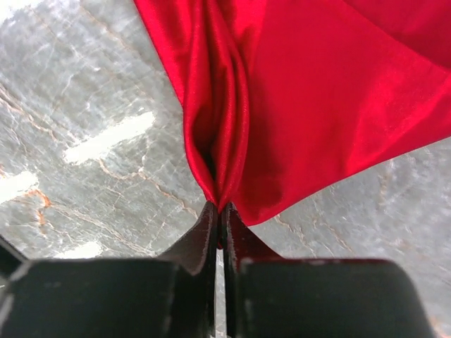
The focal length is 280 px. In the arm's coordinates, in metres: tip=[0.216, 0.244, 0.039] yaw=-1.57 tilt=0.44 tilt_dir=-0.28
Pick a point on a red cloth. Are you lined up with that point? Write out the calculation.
Red cloth: at (301, 93)
Going straight down, the gripper lands at: (214, 182)
Gap right in the picture ≈ 0.049 m
Gap up in the picture ≈ 0.056 m
Picture right, in the arm's axes = (cos(yaw), sin(yaw)) = (cos(-1.57), sin(-1.57)) = (0.001, -1.000)
Picture up, in the arm's axes = (-sin(yaw), cos(yaw)) = (1.000, 0.001)
Move = gap right · picture right + gap up · picture up = 0.049 · (0.001, -1.000) + 0.056 · (1.000, 0.001) = (0.056, -0.049) m
Target = tip + move = (0.216, 0.244) + (0.056, -0.049) = (0.272, 0.195) m
Length of the move = √(0.056² + (-0.049)²) = 0.074 m
Lined up (within 0.02 m)? 0.074 ≥ 0.02, so no
